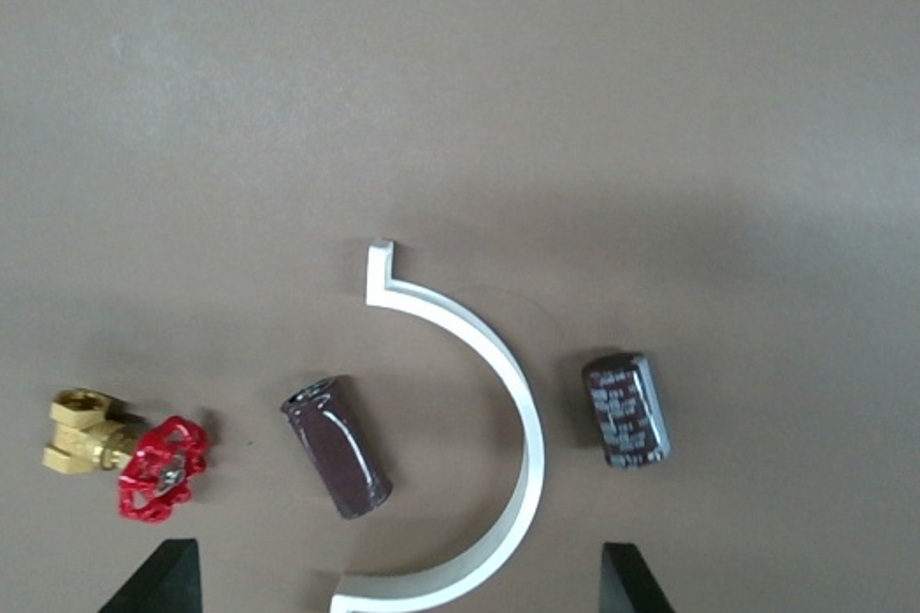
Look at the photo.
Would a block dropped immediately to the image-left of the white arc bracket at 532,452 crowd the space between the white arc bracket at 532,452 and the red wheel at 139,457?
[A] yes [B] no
[A]
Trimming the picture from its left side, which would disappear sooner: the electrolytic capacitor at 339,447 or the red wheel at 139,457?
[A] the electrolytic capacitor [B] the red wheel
[B]
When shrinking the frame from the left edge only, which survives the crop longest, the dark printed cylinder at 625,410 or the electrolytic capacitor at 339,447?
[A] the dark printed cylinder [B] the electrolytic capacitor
[A]
